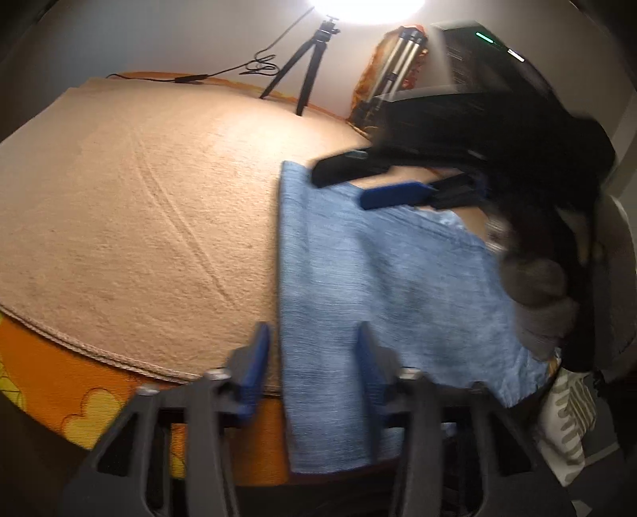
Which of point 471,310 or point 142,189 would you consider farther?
point 471,310

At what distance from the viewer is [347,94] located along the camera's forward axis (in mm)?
469

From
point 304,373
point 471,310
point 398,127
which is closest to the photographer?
point 398,127

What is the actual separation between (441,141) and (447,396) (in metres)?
0.09

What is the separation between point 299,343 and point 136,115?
1.098 feet

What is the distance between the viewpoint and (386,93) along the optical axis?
1.365 ft

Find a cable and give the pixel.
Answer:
(223, 71)

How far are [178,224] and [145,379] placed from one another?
0.352 feet

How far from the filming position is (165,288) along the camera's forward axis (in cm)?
12.2

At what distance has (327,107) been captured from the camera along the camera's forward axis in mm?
498

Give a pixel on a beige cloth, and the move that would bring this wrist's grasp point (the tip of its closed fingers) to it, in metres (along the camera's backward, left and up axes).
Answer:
[139,206], offset (-0.014, 0.129, 0.075)

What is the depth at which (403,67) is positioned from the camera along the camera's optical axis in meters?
0.37

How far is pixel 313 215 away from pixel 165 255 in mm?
114

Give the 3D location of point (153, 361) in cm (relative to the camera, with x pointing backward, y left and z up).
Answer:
(-9.3, 7.8, -4.9)

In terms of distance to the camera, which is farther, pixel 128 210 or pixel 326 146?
pixel 326 146

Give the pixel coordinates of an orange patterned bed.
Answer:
(47,381)

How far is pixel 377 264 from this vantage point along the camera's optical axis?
0.627ft

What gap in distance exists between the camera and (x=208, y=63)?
372 millimetres

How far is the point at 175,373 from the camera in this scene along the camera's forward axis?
9.5 centimetres

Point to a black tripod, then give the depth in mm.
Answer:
(316,65), 335 mm

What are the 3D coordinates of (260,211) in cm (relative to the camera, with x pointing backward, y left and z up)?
(-19.4, 4.3, 4.0)
